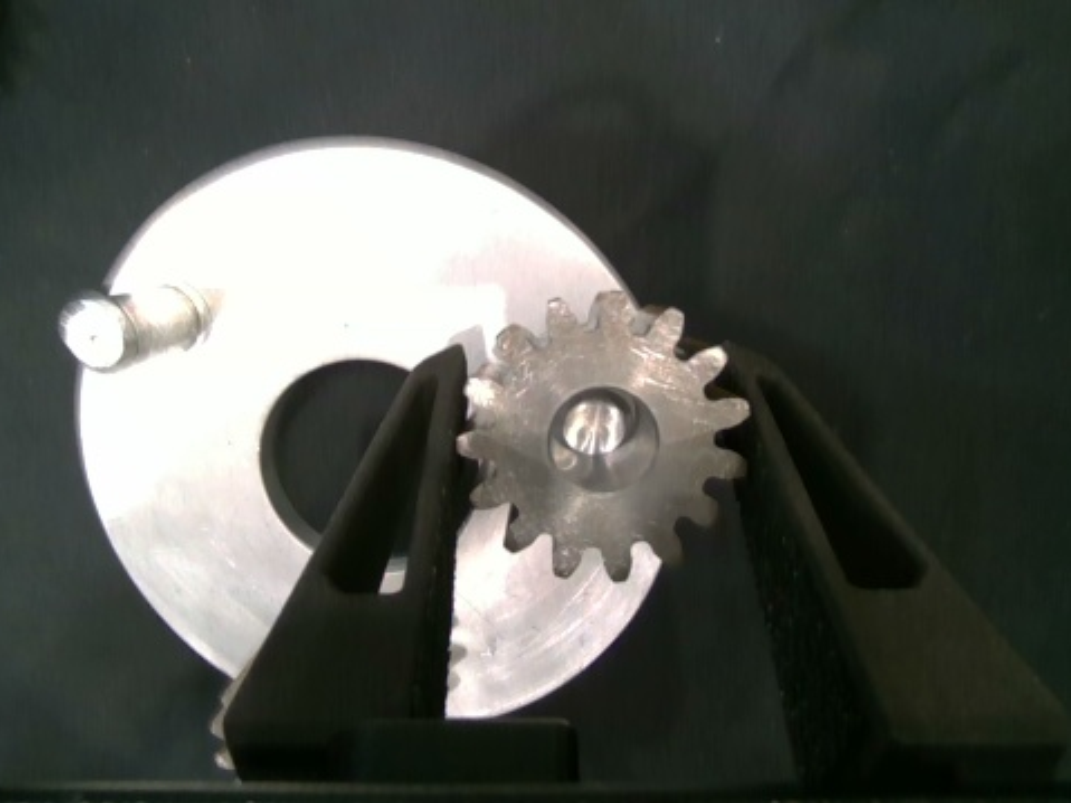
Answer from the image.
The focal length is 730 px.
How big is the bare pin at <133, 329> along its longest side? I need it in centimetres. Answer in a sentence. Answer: The longest side of the bare pin at <133, 329> is approximately 3.0 cm.
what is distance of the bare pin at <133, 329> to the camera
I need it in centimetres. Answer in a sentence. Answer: Measured from the camera, the bare pin at <133, 329> is 13.5 cm away.
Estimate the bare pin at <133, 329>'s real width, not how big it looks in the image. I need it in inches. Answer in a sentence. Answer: Side to side, the width of the bare pin at <133, 329> is about 0.5 in.
